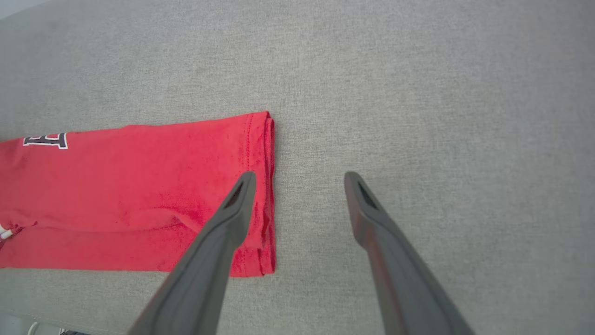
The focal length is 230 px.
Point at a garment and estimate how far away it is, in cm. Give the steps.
Location: (114, 192)
Endpoints: (137, 125), (137, 270)
Size in pixels = 270 - 125 = 145 px
True size ≈ 13.8 cm
Distance = focal length × true size / size in pixels = 230 × 13.8 / 145 = 21.9 cm
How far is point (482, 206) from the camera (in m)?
0.173
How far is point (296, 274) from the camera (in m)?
0.185
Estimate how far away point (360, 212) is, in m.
0.086
